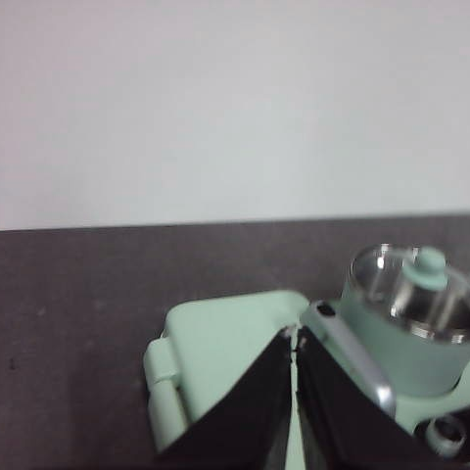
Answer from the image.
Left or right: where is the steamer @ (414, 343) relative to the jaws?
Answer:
Right.
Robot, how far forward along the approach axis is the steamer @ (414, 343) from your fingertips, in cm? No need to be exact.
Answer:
26 centimeters.
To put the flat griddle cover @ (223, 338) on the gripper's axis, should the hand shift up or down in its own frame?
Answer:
Down.
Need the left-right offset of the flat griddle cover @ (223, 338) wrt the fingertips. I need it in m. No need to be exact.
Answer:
Left by 0.07 meters.
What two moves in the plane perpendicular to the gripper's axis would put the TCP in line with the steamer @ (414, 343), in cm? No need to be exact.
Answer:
Right by 11 centimeters, down by 18 centimeters.
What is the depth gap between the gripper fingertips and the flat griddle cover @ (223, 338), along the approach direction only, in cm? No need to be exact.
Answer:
27 centimeters.
